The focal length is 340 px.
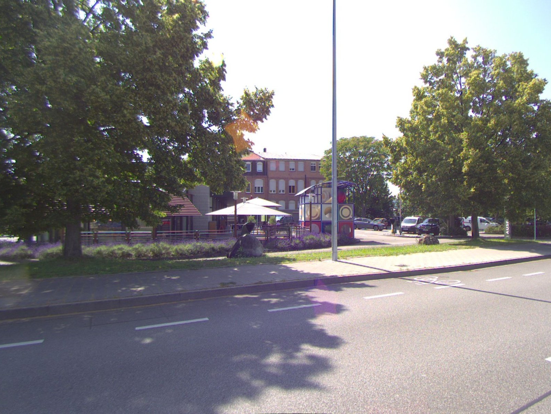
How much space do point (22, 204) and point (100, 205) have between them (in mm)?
2044

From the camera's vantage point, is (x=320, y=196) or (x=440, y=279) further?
(x=320, y=196)

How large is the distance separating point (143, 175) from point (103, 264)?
238 centimetres

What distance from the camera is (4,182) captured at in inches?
359

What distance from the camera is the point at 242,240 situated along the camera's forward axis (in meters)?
11.5

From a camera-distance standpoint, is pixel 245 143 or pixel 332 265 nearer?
pixel 332 265

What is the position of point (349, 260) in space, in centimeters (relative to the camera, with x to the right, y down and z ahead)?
(222, 154, 998)

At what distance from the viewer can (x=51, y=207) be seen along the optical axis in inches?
380

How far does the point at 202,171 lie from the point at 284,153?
67303mm

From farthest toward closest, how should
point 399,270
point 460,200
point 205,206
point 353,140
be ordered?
point 353,140 → point 205,206 → point 460,200 → point 399,270

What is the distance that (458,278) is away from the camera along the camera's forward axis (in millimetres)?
7847

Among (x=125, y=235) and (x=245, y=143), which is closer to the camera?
(x=245, y=143)

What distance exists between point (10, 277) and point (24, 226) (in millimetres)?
3770

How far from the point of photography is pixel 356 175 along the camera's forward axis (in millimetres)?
54051

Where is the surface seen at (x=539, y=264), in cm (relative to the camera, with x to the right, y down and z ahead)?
(855, 177, 1045)

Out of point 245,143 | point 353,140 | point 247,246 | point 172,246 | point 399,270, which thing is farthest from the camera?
point 353,140

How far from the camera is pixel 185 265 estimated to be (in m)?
8.90

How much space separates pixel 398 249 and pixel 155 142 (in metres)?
9.02

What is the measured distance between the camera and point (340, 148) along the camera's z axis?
5610 cm

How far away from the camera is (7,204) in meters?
9.04

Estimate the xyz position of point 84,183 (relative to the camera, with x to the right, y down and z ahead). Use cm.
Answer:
(-418, -50, 774)

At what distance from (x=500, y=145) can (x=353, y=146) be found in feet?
125

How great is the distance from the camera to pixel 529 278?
25.6ft
